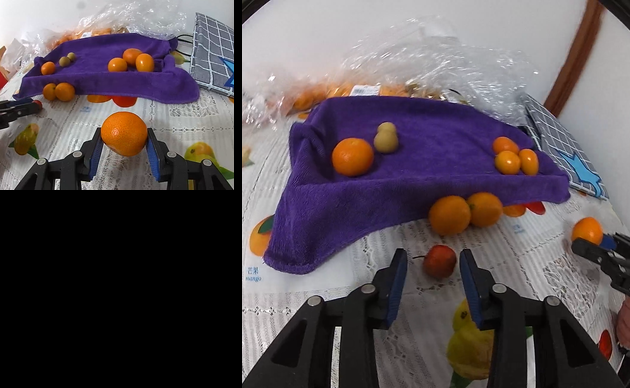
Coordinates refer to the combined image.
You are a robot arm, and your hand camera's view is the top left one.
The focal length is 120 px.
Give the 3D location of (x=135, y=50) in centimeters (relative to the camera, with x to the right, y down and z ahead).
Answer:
(3.6, -8.6, 22.6)

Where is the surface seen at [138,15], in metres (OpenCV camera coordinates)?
(0.062, -0.251, 0.323)

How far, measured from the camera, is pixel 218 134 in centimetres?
10.9

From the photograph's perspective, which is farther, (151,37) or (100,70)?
(151,37)

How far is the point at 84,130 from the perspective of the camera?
0.508 ft

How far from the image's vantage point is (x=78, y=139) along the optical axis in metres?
0.146

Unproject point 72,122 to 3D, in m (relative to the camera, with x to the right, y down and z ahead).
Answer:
(-0.066, 0.039, 0.169)

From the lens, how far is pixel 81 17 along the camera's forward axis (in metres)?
0.445

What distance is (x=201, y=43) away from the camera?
0.213 meters

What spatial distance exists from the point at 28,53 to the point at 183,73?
0.536m

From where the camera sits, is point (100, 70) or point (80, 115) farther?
point (100, 70)

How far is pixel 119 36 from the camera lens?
12.71 inches

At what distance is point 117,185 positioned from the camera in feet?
0.316

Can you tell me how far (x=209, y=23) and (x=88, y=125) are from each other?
41.7cm

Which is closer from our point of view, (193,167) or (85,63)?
(193,167)

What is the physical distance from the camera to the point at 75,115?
0.581ft

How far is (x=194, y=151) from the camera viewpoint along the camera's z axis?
107mm

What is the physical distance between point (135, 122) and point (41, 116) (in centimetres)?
17.3

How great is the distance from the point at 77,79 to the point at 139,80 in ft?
0.326

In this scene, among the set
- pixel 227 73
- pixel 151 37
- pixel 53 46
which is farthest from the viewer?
pixel 53 46

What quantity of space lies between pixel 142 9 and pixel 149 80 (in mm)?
293

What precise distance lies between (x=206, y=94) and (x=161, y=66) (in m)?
0.100

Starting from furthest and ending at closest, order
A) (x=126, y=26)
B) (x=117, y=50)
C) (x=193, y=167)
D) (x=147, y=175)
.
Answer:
1. (x=126, y=26)
2. (x=117, y=50)
3. (x=147, y=175)
4. (x=193, y=167)
